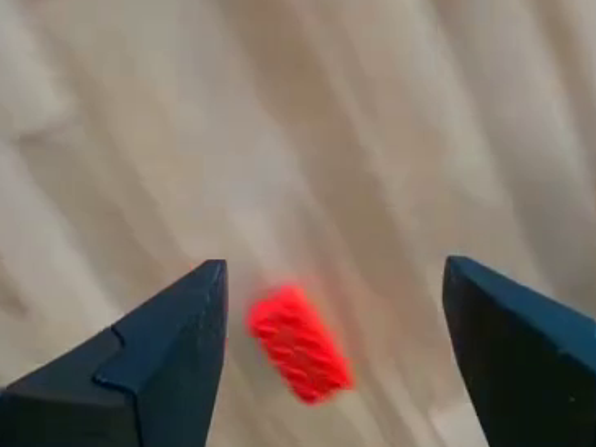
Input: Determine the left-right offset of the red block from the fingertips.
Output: 0.2 inches to the left.
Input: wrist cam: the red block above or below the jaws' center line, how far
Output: 4.9 inches down.
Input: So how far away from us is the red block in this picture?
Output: ~11.4 inches.
